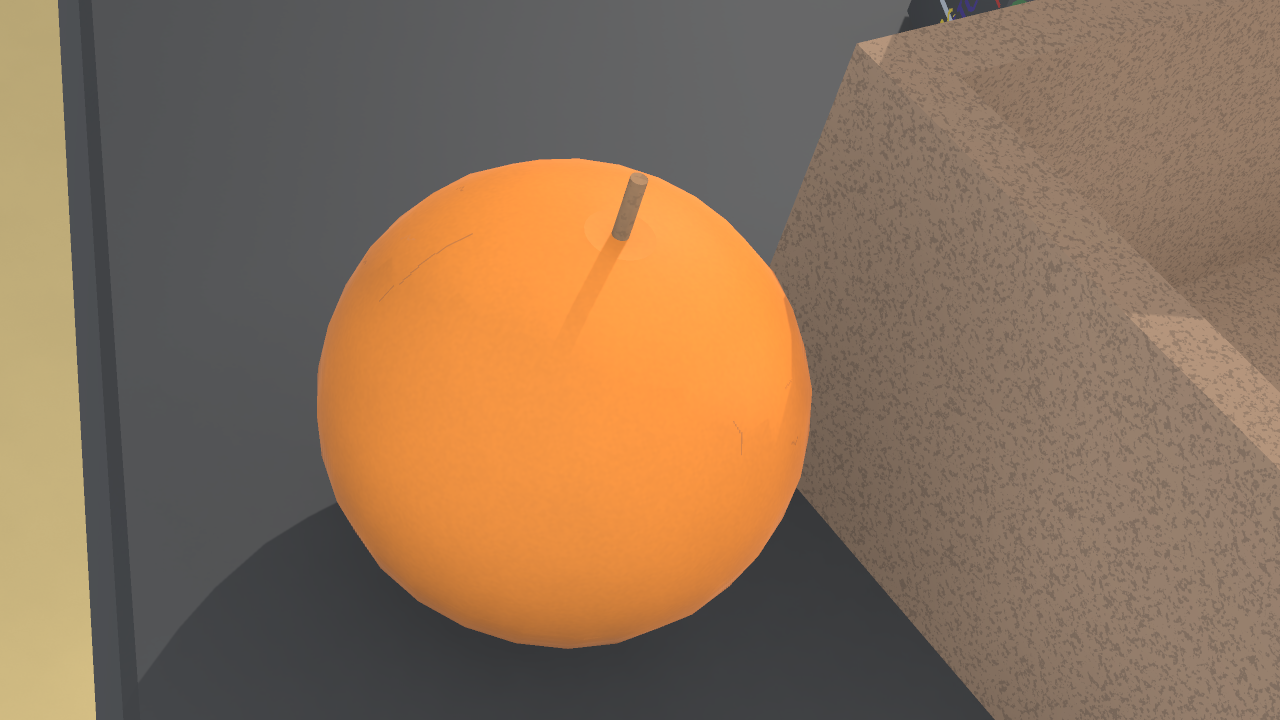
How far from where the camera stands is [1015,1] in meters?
0.482

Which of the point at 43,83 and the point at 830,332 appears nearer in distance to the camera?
the point at 830,332

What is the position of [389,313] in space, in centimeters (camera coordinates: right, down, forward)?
(-3.4, -0.6, 35.0)

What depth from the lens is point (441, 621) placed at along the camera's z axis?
1.250 feet

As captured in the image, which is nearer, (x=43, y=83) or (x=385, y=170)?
(x=385, y=170)

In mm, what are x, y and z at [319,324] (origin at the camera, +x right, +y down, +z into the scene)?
(-52, -6, 419)

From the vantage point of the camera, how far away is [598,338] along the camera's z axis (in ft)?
1.118

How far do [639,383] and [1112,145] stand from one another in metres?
0.122

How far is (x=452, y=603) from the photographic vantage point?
14.04 inches

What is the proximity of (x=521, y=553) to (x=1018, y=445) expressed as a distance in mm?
78

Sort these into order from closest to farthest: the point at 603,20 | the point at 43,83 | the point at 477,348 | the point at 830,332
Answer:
1. the point at 477,348
2. the point at 830,332
3. the point at 603,20
4. the point at 43,83

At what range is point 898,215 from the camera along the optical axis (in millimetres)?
384

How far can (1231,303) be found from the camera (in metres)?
0.481

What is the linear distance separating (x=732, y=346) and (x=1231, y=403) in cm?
6.7

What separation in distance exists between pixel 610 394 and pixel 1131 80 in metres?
0.122

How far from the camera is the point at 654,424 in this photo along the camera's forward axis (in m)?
0.341

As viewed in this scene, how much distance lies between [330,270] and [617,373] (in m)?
0.103

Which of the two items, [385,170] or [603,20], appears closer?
[385,170]

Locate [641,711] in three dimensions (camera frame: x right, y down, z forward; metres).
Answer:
(0.000, 0.051, 0.379)

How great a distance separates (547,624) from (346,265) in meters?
0.099

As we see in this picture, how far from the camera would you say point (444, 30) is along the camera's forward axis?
484mm

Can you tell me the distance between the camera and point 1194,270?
480mm

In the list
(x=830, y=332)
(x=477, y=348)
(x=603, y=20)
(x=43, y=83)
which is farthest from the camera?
(x=43, y=83)
